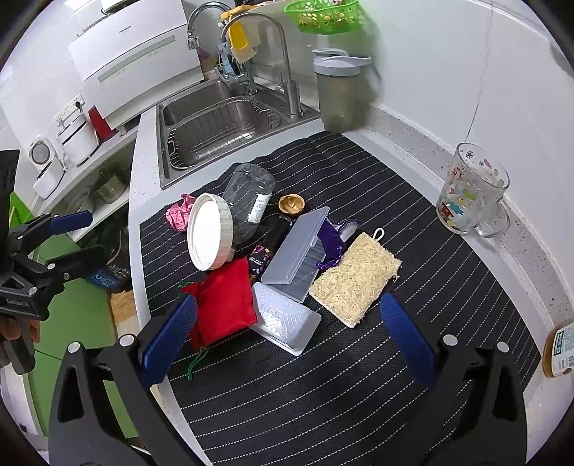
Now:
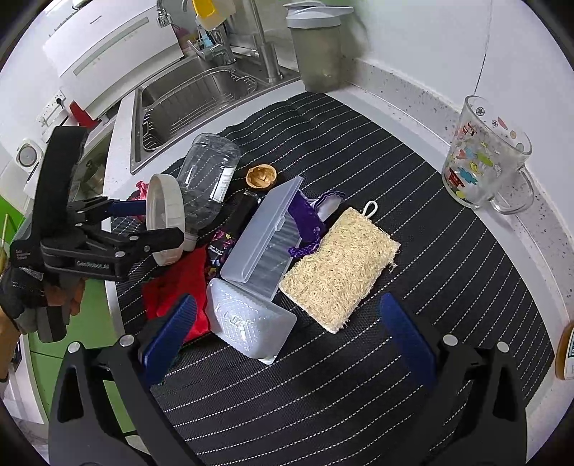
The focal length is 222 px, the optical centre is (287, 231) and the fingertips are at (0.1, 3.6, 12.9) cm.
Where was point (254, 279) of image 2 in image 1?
[292, 283]
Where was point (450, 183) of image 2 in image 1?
[442, 214]
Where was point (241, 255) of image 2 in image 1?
[282, 265]
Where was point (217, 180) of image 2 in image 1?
[251, 204]
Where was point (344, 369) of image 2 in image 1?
[358, 360]
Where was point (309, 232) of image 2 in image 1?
[333, 249]
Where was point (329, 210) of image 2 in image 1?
[348, 234]
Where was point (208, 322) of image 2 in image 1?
[256, 316]
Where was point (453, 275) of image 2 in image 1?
[443, 286]
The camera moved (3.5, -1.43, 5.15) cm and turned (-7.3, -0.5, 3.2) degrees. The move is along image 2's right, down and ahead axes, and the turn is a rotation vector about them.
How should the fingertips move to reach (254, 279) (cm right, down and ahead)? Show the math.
Same point in image 1: (292, 283)
Lens distortion: small
Corrected for the turn = (292, 283) rotated by (7.3, 0.5, -3.2) degrees = (296, 253)
Disparity in x = 296 - 254 = 42 px
Pixels from centre = 296 - 287 = 9 px
Depth = (focal length * move right - pixels from centre * move ahead) / disparity = (222 * 3.5 - 9 * 5.15) / 42 = (777 - 46.35) / 42 = 730.65 / 42 = 17.4 cm
Right of the camera = (x - centre x) * depth / focal length = (254 - 287) * 17.4 / 222 = -2.6 cm
Down from the camera = (y - centre y) * depth / focal length = (279 - 231) * 17.4 / 222 = 3.8 cm
From the fingertips = (right, down, depth) - fingertips = (-2.6, 3.8, 17.4) - (0.1, 3.6, 12.9) = (-2.7, 0.2, 4.5) cm
Between the fingers? no
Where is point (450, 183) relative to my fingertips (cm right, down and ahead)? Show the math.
Same point in image 1: (442, 214)
Lens distortion: too large to triangulate
Depth by eye: about 19.8 cm
Right of the camera: about 18.6 cm
Down from the camera: about -5.6 cm
From the fingertips = (right, down, depth) - fingertips = (18.6, -5.6, 19.8) - (0.1, 3.6, 12.9) = (18.5, -9.2, 6.9) cm
Between the fingers? no
